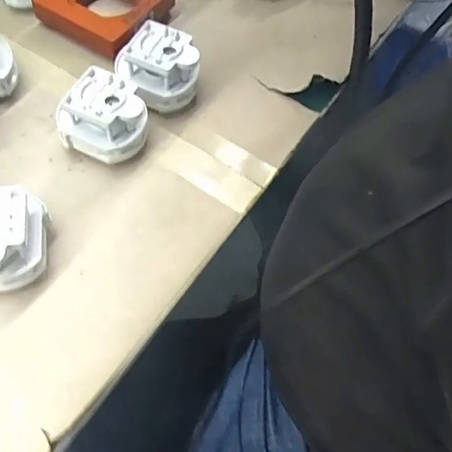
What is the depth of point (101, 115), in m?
0.346
